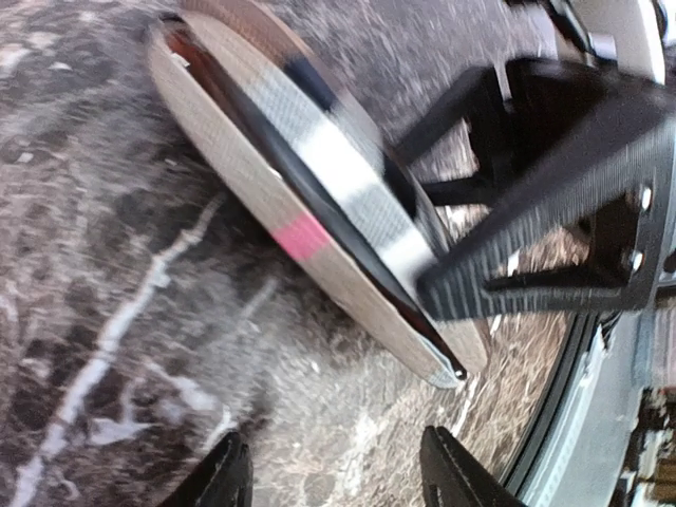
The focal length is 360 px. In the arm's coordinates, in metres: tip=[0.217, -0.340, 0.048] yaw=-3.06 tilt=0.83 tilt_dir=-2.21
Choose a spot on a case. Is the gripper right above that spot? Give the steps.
Case: at (317, 201)
Where the gripper would land: (278, 419)
Offset right in the image ≈ -0.017 m, ignoring height (the point only appears right of the landing spot because of the viewpoint)
Offset up in the image ≈ 0.063 m
Image right, in the arm's axes = (cos(yaw), sin(yaw)) = (cos(-3.06), sin(-3.06)) = (-0.997, -0.082)
Image up, in the arm's axes = (-sin(yaw), cos(yaw)) = (0.082, -0.997)
Move = offset right * image right + offset up * image up = -0.017 * (-0.997, -0.082) + 0.063 * (0.082, -0.997) = (0.022, -0.061) m
Target = tip + move = (0.217, -0.340) + (0.022, -0.061) = (0.239, -0.401) m
Length of the move = sqrt(0.022^2 + (-0.061)^2) = 0.065 m
Lined up (within 0.02 m)? 0.065 >= 0.02, so no
